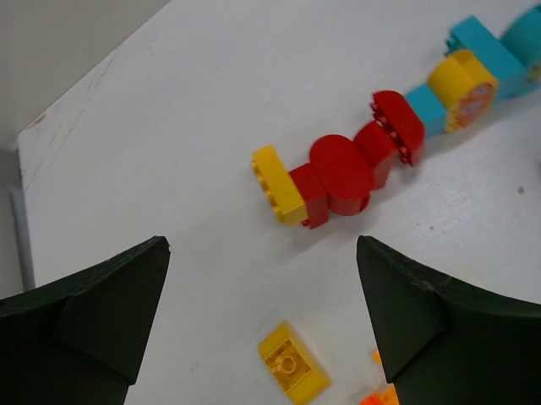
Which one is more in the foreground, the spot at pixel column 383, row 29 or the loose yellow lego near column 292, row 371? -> The loose yellow lego near column 292, row 371
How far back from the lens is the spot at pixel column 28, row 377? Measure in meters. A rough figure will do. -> 0.07 m
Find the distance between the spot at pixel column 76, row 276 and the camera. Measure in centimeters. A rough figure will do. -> 10 cm
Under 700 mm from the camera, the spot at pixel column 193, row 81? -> Yes
